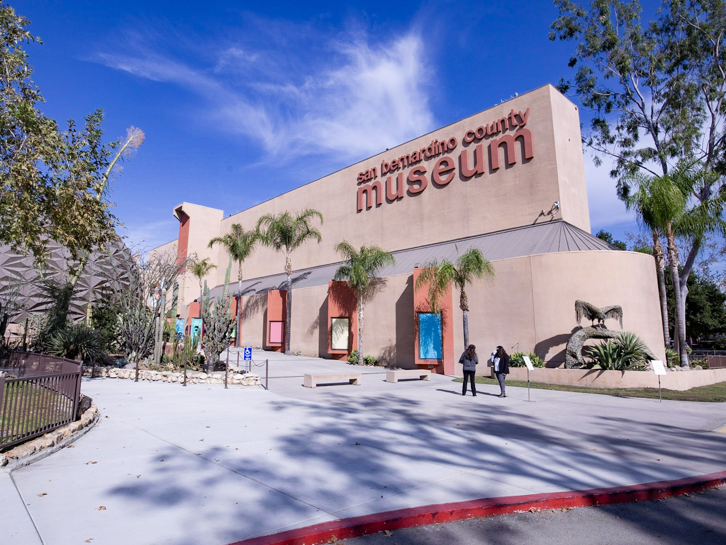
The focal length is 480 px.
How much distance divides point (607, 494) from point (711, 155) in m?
26.6

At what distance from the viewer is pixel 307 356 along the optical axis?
3028cm

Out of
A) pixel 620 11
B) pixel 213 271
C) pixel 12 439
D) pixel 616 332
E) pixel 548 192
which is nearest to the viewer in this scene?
pixel 12 439

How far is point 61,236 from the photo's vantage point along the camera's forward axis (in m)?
13.6

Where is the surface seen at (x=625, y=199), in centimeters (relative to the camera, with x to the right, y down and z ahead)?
(1139, -322, 2182)

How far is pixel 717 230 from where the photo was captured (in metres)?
19.8

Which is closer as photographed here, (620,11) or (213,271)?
(620,11)

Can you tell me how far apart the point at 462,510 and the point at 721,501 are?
3.32m

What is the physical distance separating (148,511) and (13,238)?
1222cm

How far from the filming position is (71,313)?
34.6 m

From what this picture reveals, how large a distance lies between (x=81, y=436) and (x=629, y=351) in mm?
17762

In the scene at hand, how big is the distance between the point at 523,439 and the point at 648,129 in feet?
85.7

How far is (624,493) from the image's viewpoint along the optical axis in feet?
19.2

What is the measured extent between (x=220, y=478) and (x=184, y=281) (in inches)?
1846

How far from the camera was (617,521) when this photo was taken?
521 centimetres

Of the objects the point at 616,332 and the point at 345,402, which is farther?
the point at 616,332

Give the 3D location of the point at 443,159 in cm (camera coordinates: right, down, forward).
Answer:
(470, -673, 2864)

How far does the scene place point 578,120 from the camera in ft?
87.4

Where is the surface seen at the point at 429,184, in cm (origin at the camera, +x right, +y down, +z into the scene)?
(396, -536, 2937)

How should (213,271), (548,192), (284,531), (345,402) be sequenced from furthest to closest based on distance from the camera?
1. (213,271)
2. (548,192)
3. (345,402)
4. (284,531)

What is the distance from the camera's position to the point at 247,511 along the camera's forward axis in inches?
189

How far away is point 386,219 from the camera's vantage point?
31.8m

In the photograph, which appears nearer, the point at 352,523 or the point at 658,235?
the point at 352,523
